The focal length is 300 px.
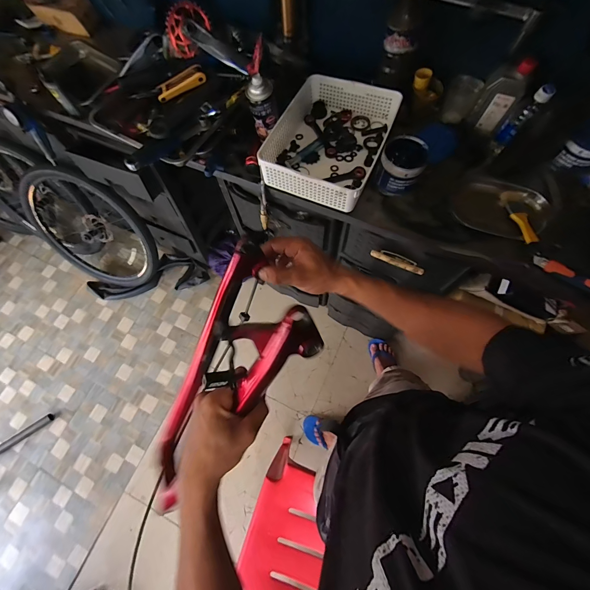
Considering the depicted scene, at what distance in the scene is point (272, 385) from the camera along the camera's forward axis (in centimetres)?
138.3

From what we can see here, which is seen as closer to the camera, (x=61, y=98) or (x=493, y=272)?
(x=493, y=272)

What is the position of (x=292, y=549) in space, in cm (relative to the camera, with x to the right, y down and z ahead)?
(-0.7, 70.0, 86.8)

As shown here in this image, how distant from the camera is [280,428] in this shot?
1.362 m

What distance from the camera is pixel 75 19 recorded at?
0.953 m

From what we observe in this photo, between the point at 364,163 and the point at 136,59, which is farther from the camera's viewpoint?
the point at 136,59

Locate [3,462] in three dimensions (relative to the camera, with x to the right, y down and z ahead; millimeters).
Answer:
(-1312, 749, 1368)

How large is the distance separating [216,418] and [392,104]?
0.796 metres

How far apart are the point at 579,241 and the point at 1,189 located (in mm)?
2345

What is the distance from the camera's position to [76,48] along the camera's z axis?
0.922 m

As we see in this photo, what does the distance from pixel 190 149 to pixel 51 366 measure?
4.750ft

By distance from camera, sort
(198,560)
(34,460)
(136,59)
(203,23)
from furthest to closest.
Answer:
(34,460), (136,59), (203,23), (198,560)

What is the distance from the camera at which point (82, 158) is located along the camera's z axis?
1013 millimetres

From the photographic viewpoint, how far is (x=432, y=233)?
694 millimetres

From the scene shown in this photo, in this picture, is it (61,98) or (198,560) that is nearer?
(198,560)

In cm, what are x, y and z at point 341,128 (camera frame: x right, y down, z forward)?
(12.3, -44.1, 78.3)

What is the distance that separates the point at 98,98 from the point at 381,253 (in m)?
0.951

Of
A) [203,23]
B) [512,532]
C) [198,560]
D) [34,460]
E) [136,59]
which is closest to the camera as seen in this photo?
[512,532]

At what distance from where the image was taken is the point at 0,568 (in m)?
1.269

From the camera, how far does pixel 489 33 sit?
63.6cm

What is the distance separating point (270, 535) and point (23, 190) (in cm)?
159.7

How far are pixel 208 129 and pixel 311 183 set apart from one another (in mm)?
306

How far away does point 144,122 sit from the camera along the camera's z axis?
0.742m
